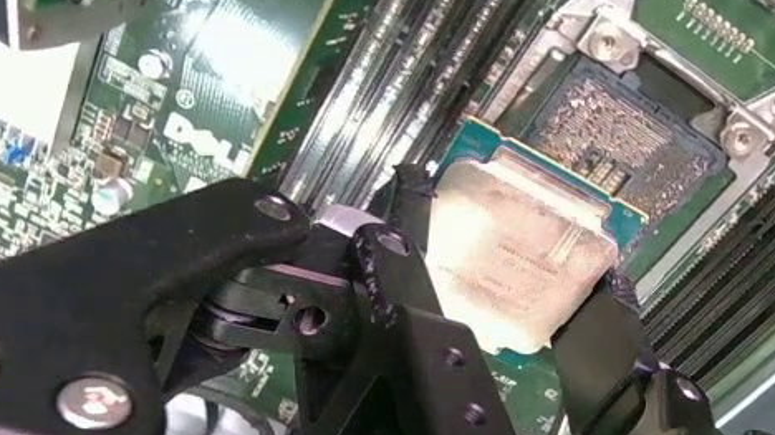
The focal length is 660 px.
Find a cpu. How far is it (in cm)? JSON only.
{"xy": [515, 253], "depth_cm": 14.4}
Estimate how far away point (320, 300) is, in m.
0.103
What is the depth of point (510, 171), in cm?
13.6
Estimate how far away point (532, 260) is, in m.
0.145
